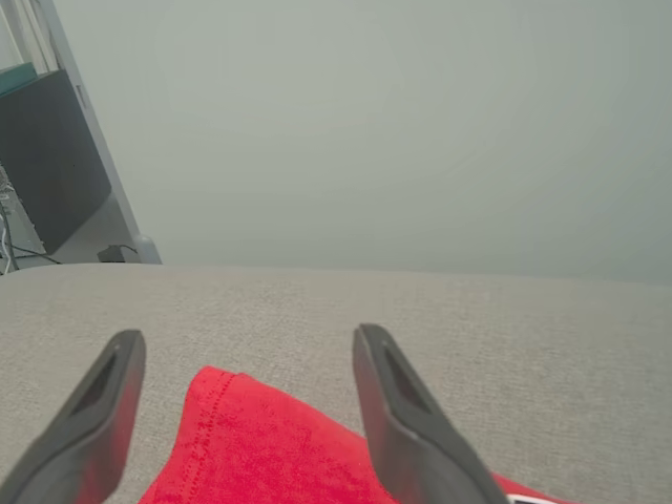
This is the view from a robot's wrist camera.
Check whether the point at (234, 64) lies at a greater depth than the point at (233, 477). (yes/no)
yes
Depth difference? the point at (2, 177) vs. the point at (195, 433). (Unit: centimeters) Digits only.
114.7
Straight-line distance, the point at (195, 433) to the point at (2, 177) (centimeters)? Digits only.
148.0
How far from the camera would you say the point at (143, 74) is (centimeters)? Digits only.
72.2
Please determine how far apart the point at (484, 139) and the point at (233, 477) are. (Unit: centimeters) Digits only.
53.1
